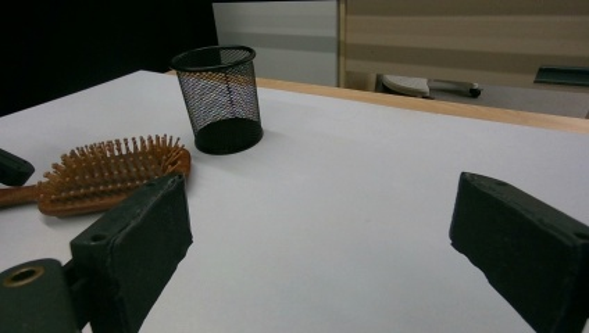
The spot at pixel (270, 22) sits 1549 millimeters from the camera.
The spot at pixel (427, 271) sits 193 millimeters from the camera.
The spot at pixel (85, 157) sits 293 millimeters from the camera.
The spot at pixel (178, 17) sits 1427 millimeters from the camera.
The spot at pixel (263, 171) sits 302 millimeters from the camera.
